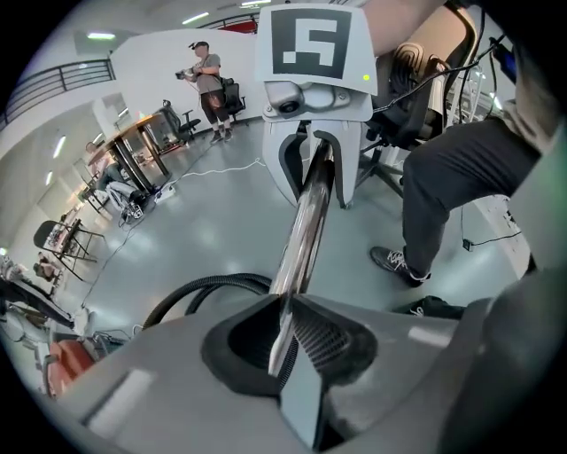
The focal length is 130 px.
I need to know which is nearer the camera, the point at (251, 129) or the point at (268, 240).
point at (268, 240)
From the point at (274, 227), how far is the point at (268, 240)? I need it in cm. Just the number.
8.2
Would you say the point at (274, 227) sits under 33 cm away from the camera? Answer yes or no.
No
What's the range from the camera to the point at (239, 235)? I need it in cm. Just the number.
66.3
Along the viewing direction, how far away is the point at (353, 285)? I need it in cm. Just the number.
45.9
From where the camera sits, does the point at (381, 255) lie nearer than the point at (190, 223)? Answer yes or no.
Yes
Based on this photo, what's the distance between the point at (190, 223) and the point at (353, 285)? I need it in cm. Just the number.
96.8
